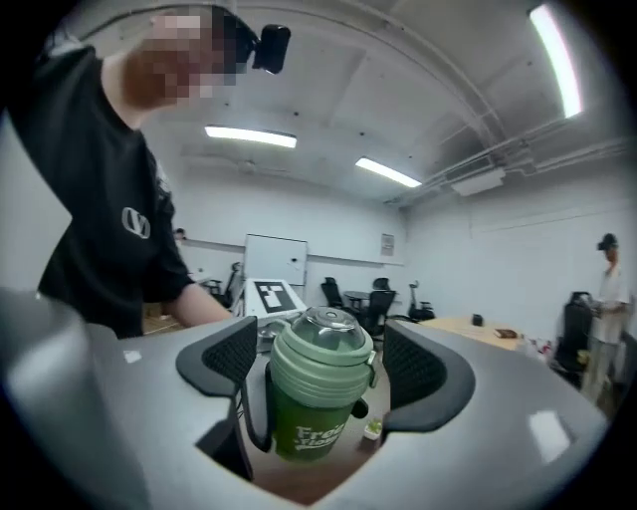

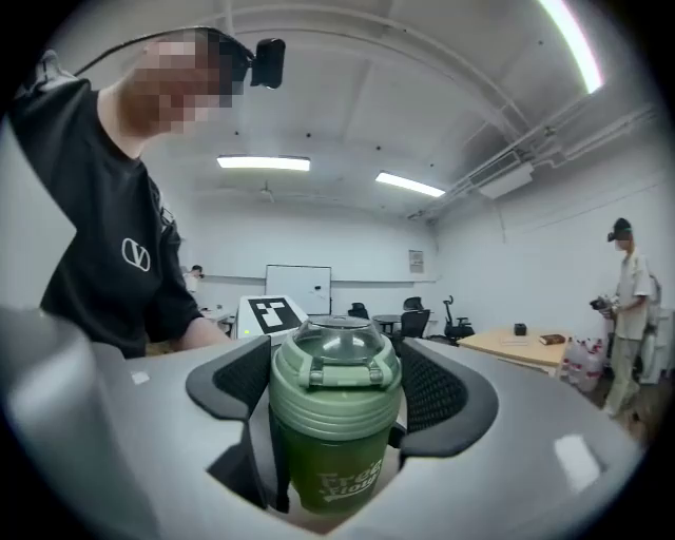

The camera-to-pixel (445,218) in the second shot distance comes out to 11.6 ft.
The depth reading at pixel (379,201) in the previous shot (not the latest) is 12.6 ft.
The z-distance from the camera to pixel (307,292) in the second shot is 9.6 ft.
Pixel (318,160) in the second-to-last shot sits 9.3 ft from the camera.
